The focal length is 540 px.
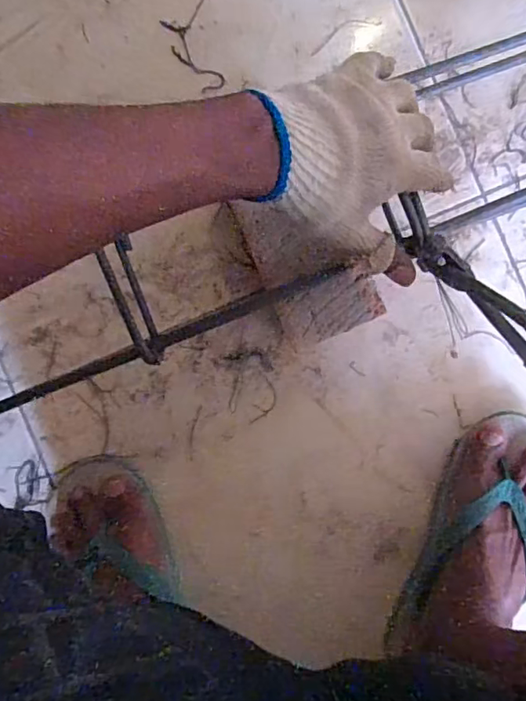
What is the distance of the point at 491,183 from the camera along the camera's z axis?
1.688ft

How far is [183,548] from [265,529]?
3.13 inches

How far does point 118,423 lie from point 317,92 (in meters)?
0.364

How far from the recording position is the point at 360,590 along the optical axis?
537 millimetres

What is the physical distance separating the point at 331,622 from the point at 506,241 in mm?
406

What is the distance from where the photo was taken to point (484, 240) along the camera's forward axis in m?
0.521

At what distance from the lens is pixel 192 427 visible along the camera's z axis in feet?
1.784

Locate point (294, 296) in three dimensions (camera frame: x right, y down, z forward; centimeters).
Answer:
(2.6, -4.6, 44.8)

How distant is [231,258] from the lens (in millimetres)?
531

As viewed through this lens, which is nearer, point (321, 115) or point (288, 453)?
point (321, 115)

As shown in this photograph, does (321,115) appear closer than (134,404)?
Yes

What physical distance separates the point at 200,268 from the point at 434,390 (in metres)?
0.263

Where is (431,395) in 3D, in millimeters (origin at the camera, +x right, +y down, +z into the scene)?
(168, 44, 537)

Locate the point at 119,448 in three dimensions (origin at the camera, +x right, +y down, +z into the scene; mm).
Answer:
(-139, 94, 543)

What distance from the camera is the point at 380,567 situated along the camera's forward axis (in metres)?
0.538

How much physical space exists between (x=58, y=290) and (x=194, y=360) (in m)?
0.152

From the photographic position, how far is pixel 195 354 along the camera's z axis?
0.540m

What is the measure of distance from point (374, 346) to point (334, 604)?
0.251 meters

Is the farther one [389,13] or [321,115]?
[389,13]

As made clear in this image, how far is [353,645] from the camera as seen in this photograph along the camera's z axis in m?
0.530

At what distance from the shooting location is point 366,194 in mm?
329
